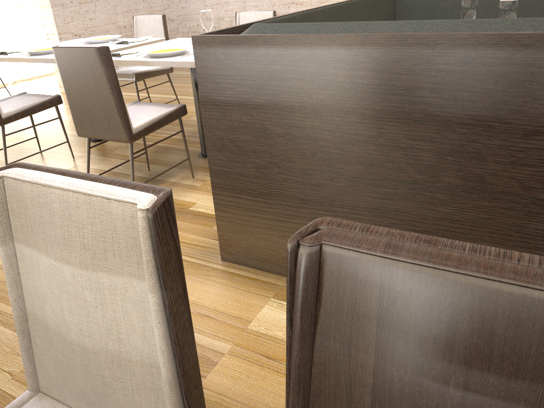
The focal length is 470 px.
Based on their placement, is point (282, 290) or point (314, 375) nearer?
point (314, 375)

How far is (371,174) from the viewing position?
1.61m

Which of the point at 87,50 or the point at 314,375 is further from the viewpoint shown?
the point at 87,50

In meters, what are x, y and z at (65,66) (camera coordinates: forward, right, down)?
(2.45, -1.08, -0.61)

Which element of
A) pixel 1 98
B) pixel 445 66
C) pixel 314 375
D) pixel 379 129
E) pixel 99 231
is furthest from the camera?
pixel 1 98

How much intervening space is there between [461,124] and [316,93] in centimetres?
47

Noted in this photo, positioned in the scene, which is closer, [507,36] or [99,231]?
[99,231]

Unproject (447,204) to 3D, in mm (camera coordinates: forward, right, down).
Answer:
(1520, 565, 66)

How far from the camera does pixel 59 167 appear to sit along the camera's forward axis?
134 inches

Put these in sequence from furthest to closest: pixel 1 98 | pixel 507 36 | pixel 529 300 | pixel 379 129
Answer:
1. pixel 1 98
2. pixel 379 129
3. pixel 507 36
4. pixel 529 300

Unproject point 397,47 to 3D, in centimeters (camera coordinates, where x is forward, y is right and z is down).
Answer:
(140, 37, -41)

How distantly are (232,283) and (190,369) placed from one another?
1266 mm

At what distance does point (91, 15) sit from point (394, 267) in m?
6.39

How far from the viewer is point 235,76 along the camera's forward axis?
1.72 meters

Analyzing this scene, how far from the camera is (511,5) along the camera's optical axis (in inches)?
82.6

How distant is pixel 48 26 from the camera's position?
561 cm

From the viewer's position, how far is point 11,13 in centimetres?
657

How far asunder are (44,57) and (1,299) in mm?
1854

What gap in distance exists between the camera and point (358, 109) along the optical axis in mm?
1538

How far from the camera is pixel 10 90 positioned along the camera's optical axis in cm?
627

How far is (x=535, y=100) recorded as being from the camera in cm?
128

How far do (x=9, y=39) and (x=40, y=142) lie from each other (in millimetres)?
3503

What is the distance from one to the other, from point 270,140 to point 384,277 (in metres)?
1.30
